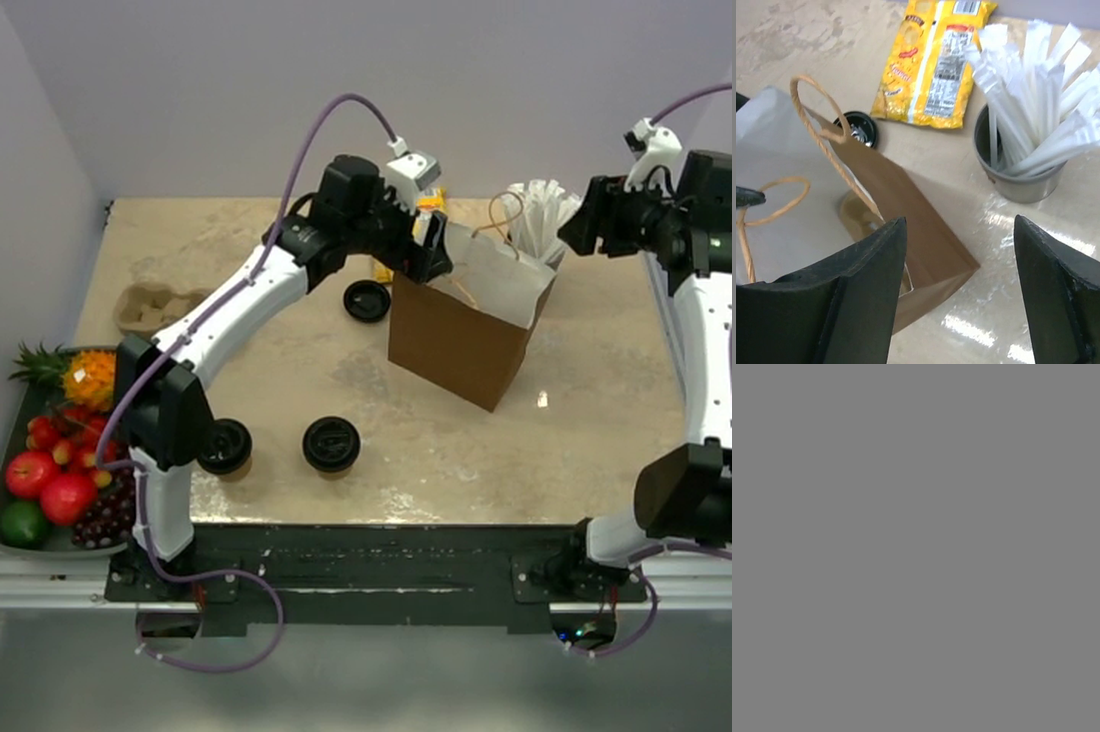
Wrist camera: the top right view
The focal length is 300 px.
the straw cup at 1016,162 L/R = right
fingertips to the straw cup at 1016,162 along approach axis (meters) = 0.171
